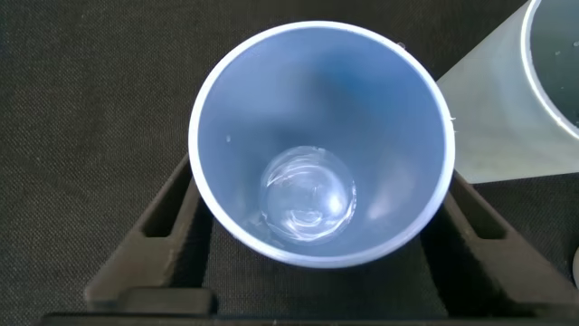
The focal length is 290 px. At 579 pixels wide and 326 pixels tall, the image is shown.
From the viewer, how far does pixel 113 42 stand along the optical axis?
0.208 metres

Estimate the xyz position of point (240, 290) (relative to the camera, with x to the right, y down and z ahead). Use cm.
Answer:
(-2.7, 7.8, 17.7)

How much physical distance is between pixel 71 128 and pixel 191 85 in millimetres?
85

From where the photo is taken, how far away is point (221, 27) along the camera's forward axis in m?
0.210

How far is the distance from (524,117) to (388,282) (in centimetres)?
11.9

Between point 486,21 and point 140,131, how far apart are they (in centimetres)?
25.7

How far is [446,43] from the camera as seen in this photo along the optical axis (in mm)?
203

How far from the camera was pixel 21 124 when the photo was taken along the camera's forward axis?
0.195 metres

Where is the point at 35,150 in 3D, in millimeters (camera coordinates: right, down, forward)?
(-165, -7, 192)

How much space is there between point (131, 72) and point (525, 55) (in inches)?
8.56

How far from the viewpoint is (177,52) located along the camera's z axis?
20.7 centimetres

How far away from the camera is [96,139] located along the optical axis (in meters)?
0.194

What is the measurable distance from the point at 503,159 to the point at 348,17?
0.464ft

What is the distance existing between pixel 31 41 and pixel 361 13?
9.41 inches

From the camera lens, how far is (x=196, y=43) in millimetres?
208

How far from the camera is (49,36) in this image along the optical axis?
209 millimetres

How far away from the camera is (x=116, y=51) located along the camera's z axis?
20.7 cm

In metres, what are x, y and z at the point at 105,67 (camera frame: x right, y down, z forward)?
(-0.126, -0.066, 0.204)
